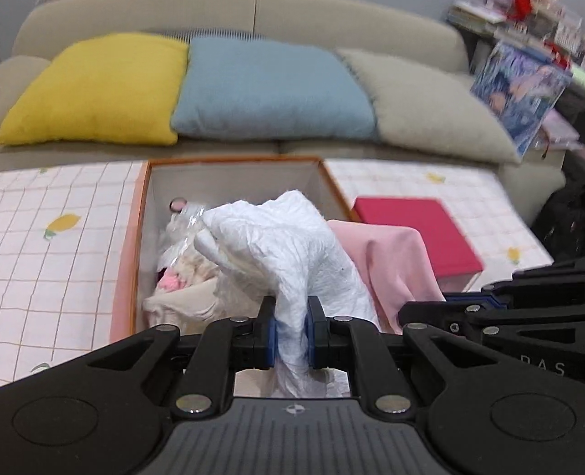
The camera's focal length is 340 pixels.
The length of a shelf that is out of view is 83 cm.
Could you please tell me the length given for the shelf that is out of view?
The shelf's given length is 83 cm.
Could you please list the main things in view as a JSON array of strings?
["sofa", "yellow cushion", "blue cushion", "beige cushion", "open box", "white crumpled material", "pink material", "red box-like object", "checked tablecloth", "black gripper"]
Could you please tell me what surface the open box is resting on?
A table with a checked tablecloth.
Please verify whether the lens is less than 8.6 centimetres from the pink cloth at column 389, row 266. (yes/no)
No
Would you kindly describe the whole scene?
A black gripper is in front of an open box holding crumpled white and pink material. The box rests on a table covered with a pale checked cloth, with a red item beside it. Behind the table is a sofa with several cushions.
How far is the lemon-print checked cloth at column 20, row 239 from where the picture was taken? Give it in cm. Answer in a sentence.
The z-distance from the camera to the lemon-print checked cloth at column 20, row 239 is 39.0 centimetres.
